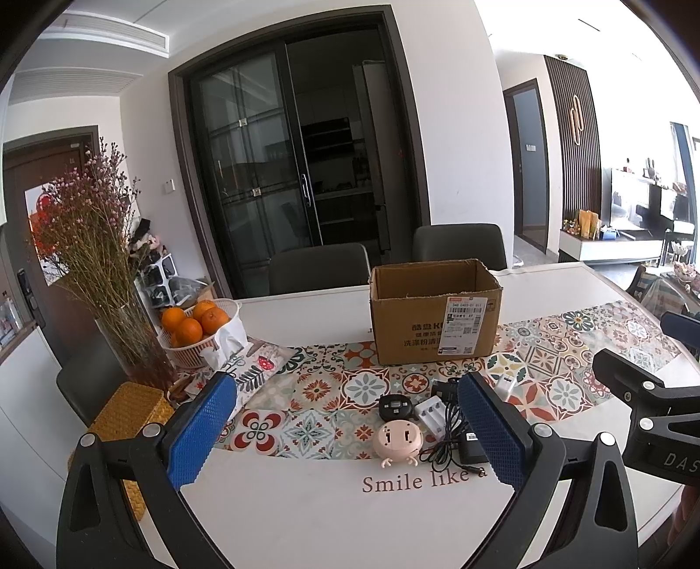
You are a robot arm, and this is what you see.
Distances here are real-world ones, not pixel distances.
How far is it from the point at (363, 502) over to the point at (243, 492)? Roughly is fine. 18 cm.
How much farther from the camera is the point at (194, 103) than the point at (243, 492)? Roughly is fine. 100 cm.
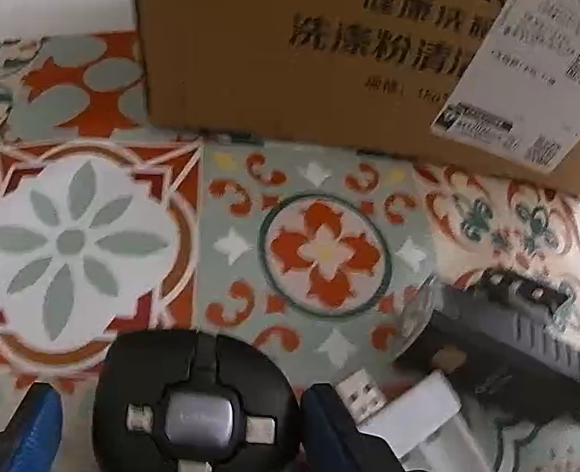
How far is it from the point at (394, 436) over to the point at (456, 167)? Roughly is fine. 14 cm.
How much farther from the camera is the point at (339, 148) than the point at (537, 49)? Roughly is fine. 5 cm.
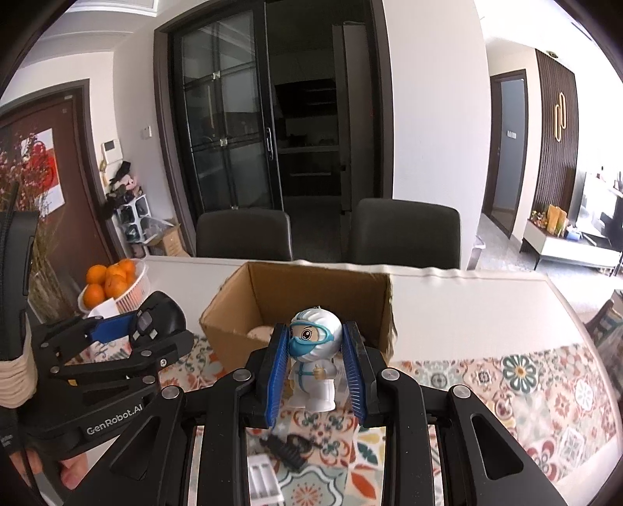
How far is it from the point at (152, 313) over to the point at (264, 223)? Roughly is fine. 59 cm.
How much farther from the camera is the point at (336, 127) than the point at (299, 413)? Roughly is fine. 252 cm.
